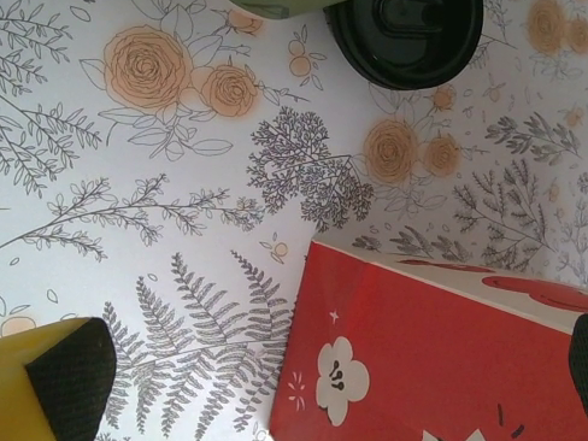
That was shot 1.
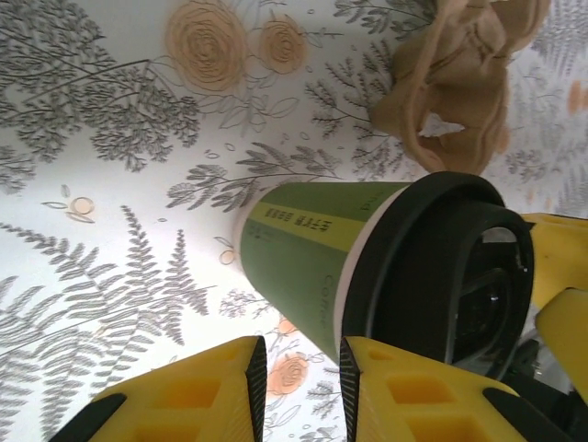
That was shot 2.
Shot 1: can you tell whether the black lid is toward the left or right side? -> Right
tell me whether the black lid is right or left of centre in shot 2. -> Right
